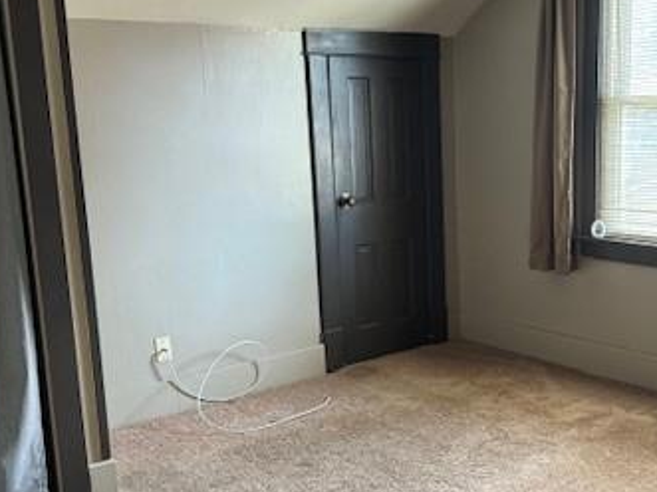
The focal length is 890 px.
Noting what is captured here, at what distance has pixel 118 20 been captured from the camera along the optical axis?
146 inches

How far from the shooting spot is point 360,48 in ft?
14.4

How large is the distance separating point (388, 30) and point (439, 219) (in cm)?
103

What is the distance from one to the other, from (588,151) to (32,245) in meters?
2.42

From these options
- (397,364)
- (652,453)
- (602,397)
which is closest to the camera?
(652,453)

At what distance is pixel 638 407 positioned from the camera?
12.0 ft

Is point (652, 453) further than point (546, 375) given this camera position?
No

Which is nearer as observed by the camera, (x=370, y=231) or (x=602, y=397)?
(x=602, y=397)

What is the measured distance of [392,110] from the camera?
4529mm

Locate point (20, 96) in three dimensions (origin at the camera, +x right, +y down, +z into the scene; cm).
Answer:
(-91, -45, 286)

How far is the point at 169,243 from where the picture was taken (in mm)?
3926

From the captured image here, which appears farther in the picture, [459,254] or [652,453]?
[459,254]

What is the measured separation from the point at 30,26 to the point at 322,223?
1.82 m

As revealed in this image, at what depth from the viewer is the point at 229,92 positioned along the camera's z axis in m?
4.02

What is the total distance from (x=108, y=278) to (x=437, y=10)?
203cm

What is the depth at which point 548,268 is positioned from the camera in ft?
13.9

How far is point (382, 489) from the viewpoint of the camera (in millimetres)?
3055

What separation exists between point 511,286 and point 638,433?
4.45 feet

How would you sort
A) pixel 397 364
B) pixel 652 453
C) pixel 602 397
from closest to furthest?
pixel 652 453 → pixel 602 397 → pixel 397 364

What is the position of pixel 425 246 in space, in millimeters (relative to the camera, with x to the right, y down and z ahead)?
(526, 6, 4770)

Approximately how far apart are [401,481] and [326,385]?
1.17 metres

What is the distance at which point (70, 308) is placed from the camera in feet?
9.84

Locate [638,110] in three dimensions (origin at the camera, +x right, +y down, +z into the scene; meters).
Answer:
(1.37, -0.60, 3.81)
